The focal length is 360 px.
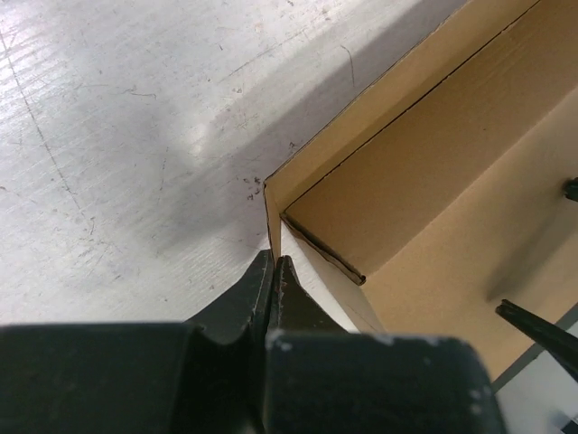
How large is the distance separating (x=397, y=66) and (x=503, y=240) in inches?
3.87

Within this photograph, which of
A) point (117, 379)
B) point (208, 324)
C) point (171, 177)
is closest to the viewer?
point (117, 379)

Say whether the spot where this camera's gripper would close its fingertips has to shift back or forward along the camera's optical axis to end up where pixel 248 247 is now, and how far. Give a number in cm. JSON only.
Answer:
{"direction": "forward", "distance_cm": 3.4}

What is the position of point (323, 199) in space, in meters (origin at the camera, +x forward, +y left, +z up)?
(0.163, -0.017, 0.010)

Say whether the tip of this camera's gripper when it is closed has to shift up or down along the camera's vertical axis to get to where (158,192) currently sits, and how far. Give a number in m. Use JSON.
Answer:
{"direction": "up", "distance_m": 0.029}

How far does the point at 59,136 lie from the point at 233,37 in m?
0.07

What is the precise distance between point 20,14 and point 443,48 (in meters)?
0.17

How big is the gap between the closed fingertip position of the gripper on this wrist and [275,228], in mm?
27

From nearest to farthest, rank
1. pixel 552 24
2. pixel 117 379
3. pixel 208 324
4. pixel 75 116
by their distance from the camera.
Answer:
pixel 117 379, pixel 208 324, pixel 75 116, pixel 552 24

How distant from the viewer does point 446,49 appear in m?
0.17

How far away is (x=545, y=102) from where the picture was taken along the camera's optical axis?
14.7 centimetres

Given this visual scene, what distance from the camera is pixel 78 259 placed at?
0.484ft

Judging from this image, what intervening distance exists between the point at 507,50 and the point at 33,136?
210 millimetres

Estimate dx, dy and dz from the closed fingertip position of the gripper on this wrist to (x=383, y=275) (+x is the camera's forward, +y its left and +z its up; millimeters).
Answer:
(-15, -41, -3)

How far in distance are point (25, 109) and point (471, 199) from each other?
168 mm

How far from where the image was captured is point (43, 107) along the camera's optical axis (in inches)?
4.77

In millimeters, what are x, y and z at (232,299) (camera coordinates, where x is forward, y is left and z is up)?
(94, 14, -21)

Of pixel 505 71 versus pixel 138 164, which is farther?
pixel 505 71

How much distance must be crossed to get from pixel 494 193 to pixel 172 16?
14.5cm

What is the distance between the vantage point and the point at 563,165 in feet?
0.55

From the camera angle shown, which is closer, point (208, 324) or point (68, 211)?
point (208, 324)

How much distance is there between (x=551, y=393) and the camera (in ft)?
1.80

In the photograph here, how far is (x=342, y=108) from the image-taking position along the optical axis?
0.17 meters

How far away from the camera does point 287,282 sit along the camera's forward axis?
0.11m

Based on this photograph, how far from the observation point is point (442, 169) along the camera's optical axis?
147 mm

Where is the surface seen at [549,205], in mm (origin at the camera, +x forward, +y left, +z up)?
(176, -132, 8)

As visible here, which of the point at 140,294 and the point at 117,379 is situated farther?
the point at 140,294
